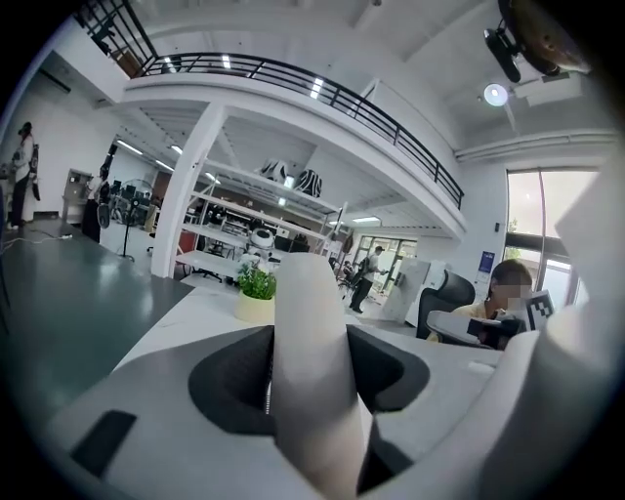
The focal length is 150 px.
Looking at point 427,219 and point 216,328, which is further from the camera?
point 427,219

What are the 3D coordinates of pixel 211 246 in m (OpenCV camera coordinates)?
(-2.058, -0.085, 2.711)

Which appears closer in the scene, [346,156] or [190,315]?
[190,315]

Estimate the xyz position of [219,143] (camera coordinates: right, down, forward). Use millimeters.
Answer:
(-1941, -2288, 2408)

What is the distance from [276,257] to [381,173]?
189.5cm

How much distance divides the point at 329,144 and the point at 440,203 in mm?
2376

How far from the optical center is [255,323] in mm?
395

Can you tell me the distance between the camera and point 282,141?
226.9 cm

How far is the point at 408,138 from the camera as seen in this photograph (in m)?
2.107

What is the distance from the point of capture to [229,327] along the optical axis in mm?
340

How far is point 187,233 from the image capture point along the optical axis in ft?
5.948

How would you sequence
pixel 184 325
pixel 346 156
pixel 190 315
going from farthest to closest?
pixel 346 156 > pixel 190 315 > pixel 184 325

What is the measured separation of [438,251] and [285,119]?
423.4 centimetres

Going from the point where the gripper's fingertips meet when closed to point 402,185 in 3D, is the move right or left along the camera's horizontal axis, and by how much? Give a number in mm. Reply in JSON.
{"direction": "right", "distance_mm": 1416}

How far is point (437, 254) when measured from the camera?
306.4 centimetres

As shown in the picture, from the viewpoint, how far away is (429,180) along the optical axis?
1.993 m

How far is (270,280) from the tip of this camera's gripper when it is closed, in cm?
33.5

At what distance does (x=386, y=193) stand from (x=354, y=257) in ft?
11.241

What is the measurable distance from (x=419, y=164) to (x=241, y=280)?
3.436 metres

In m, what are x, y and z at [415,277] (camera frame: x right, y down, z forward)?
(2.591, 0.675, 3.168)

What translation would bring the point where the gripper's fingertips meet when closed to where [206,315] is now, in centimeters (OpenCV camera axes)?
(-30.2, 13.1, 23.4)

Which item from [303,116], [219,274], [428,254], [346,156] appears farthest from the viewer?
[428,254]

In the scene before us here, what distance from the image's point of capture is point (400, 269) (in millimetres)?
3690

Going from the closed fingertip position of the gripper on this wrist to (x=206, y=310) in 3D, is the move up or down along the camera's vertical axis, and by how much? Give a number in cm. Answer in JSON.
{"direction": "down", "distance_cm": 12.4}

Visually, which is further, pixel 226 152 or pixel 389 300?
pixel 389 300

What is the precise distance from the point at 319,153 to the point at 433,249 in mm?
3599

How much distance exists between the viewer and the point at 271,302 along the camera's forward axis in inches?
16.83
